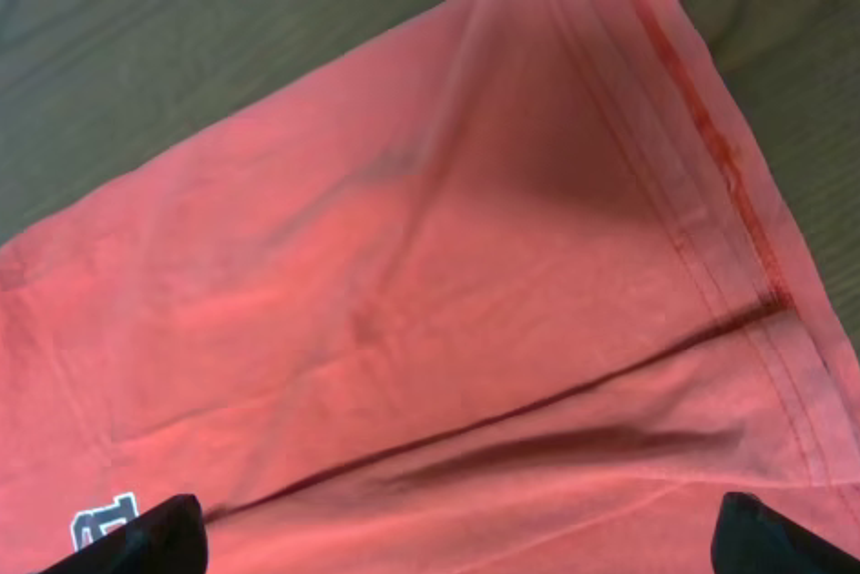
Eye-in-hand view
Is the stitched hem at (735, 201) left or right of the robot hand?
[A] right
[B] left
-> A
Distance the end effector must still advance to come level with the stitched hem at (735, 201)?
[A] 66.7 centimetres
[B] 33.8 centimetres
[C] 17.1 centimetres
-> C
